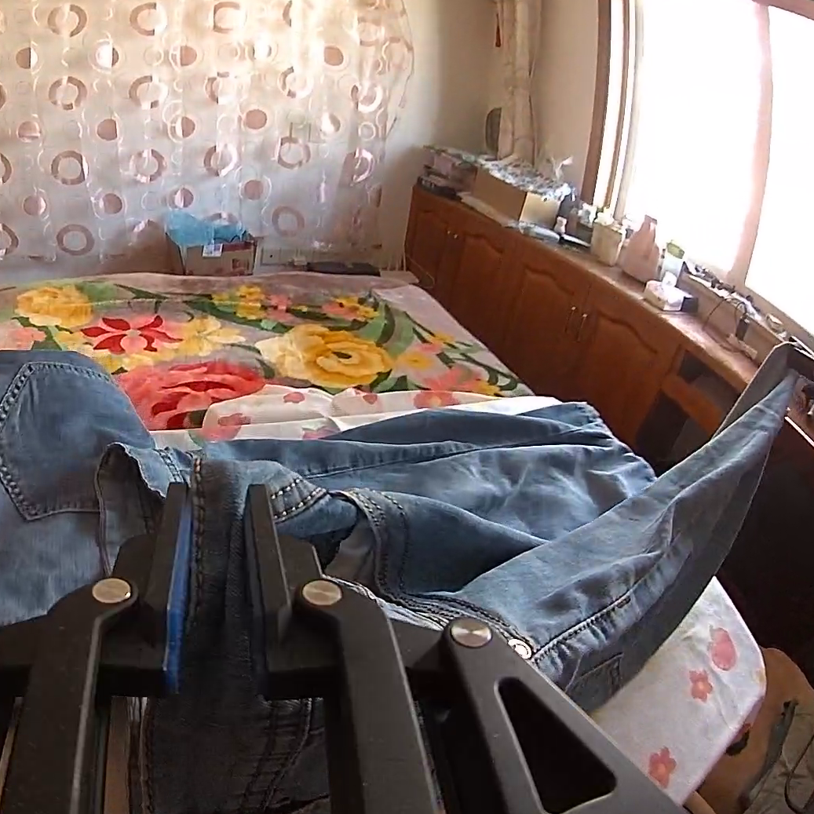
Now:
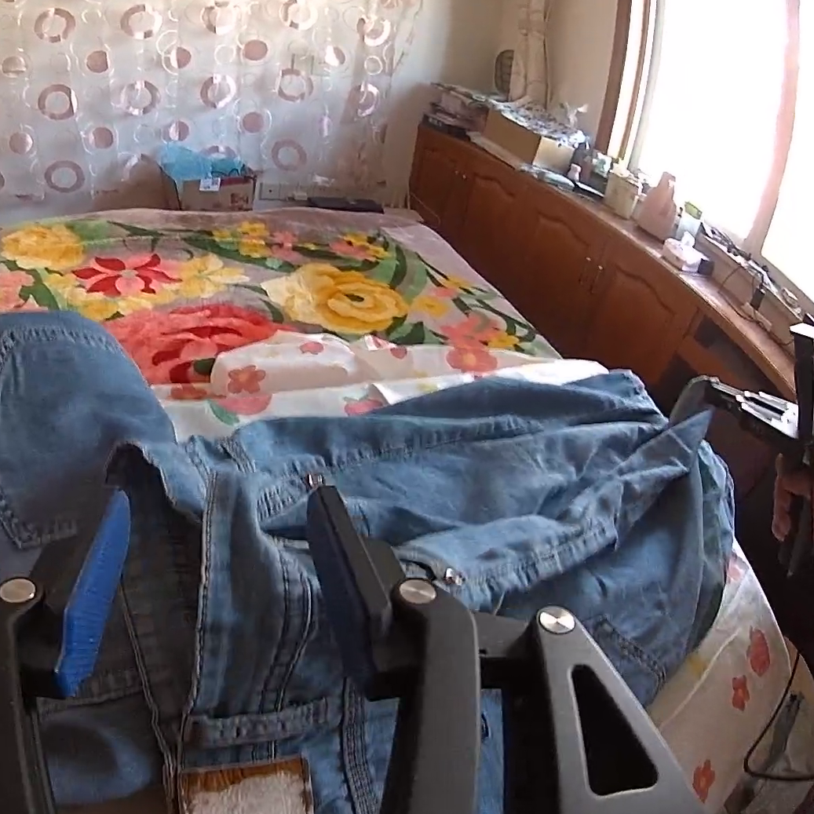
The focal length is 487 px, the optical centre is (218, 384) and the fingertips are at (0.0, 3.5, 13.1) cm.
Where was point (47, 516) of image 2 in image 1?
[51, 498]
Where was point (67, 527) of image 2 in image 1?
[66, 506]
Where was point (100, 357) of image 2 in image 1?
[99, 387]
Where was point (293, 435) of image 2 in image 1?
[252, 453]
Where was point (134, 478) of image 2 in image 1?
[119, 470]
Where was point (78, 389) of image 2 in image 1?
[80, 409]
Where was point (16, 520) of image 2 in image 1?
[26, 502]
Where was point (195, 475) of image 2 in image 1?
[166, 470]
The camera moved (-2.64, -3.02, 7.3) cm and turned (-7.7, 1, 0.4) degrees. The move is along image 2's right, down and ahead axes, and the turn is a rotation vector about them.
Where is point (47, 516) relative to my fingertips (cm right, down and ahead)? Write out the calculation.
Match in image 1: (51, 498)
Lens distortion: small
Corrected for the turn = (51, 498) rotated by (7.7, -1, -0.4) degrees = (46, 432)
Parallax in y = 432 − 516 = -84 px
Pixels from centre = 432 − 384 = 48 px
Depth = (focal length × move down − pixels from centre × move ahead) / parallax = (487 × (-3.02) − 48 × 7.3) / (-84) = (-1470.74 − 350.4) / (-84) = -1821.14 / (-84) = 21.7 cm
Right of the camera ≈ -8.2 cm
Down from the camera ≈ 6.3 cm
Offset = (right, down, depth) − fingertips = (-8.2, 6.3, 21.7) − (0.0, 3.5, 13.1) = (-8.2, 2.8, 8.6) cm
Between the fingers? no
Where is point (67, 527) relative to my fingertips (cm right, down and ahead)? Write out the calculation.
Match in image 1: (66, 506)
Lens distortion: small
Corrected for the turn = (66, 506) rotated by (7.7, -1, -0.4) degrees = (61, 440)
Parallax in y = 440 − 527 = -87 px
Pixels from centre = 440 − 384 = 56 px
Depth = (focal length × move down − pixels from centre × move ahead) / parallax = (487 × (-3.02) − 56 × 7.3) / (-87) = (-1470.74 − 408.8) / (-87) = -1879.54 / (-87) = 21.6 cm
Right of the camera ≈ -7.2 cm
Down from the camera ≈ 6.8 cm
Offset = (right, down, depth) − fingertips = (-7.2, 6.8, 21.6) − (0.0, 3.5, 13.1) = (-7.2, 3.3, 8.5) cm
Between the fingers? no
